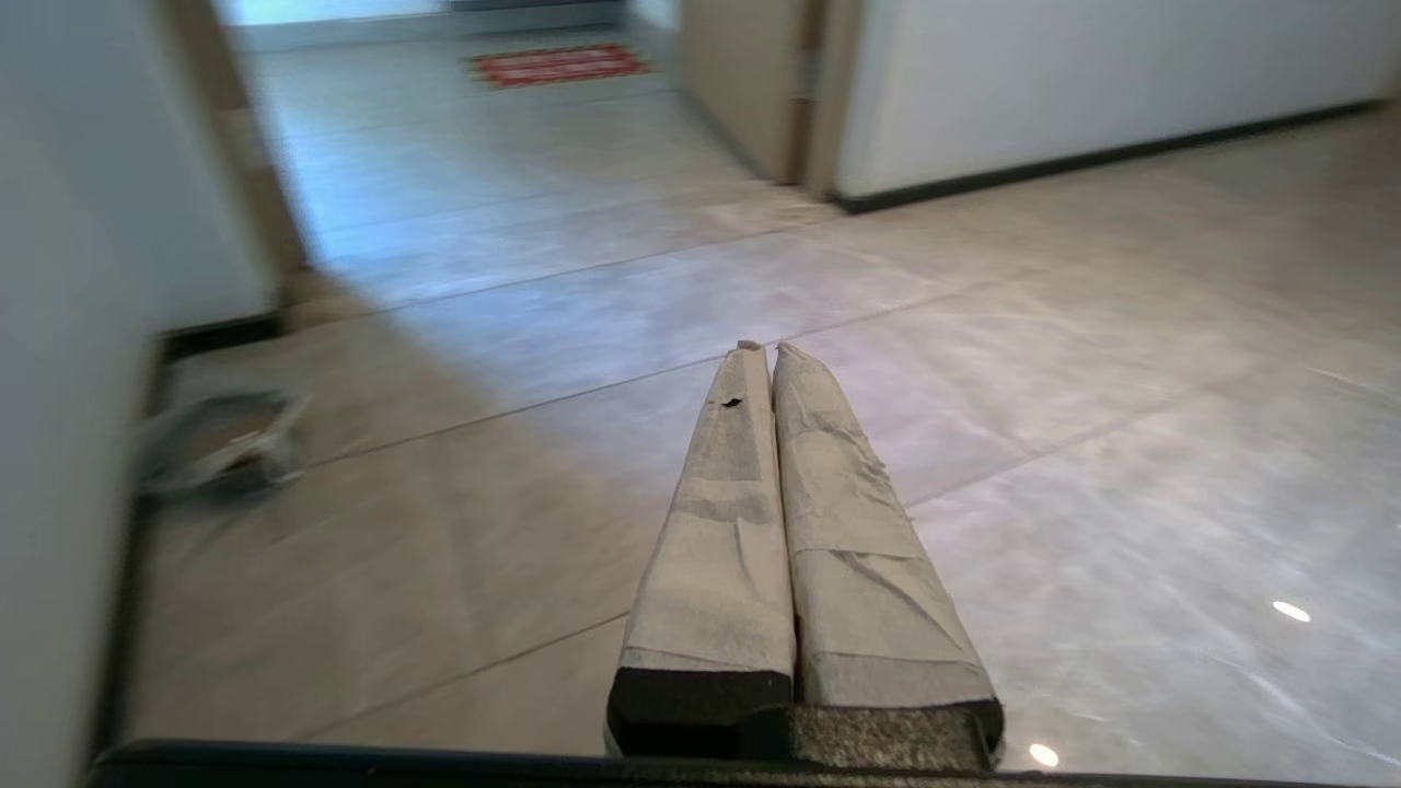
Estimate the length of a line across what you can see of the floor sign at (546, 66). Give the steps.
Physical size ≈ 60.7 cm
Edge pixels: (474, 73), (641, 57)
Size in the image = √((641 − 474)² + (73 − 57)²) = 168 px
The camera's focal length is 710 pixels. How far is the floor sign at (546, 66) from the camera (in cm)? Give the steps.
Depth = focal length × physical size / size in the image = 710 × 60.7 / 168 = 256.5 cm
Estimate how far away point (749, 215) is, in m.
1.671
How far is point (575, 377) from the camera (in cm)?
119.5
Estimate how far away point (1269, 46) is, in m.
1.979
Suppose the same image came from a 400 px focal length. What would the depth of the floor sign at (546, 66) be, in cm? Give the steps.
Depth = focal length × physical size / size in the image = 400 × 60.7 / 168 = 144.5 cm
